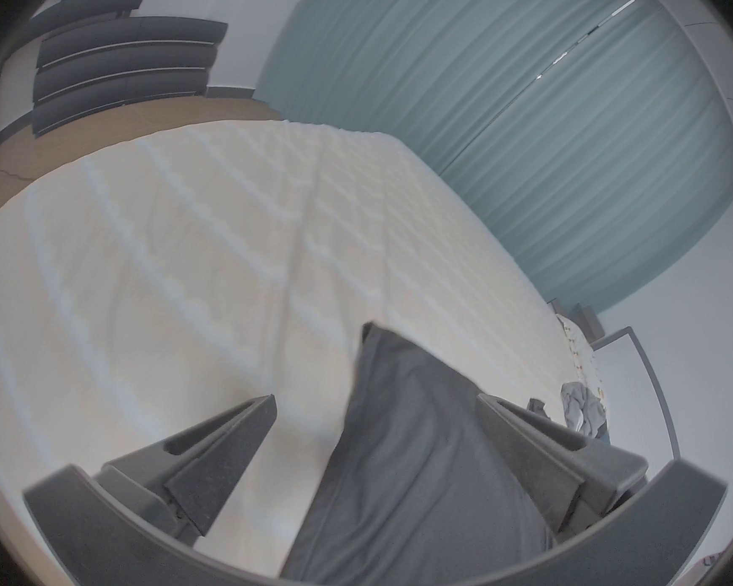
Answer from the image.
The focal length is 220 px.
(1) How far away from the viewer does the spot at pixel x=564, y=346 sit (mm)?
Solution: Roughly 865 mm.
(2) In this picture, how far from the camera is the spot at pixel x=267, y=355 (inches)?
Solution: 6 in.
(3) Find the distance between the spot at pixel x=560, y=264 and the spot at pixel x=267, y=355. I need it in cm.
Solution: I get 182 cm.
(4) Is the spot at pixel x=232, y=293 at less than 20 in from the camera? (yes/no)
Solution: yes
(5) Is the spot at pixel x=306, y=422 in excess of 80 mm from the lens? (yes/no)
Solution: yes
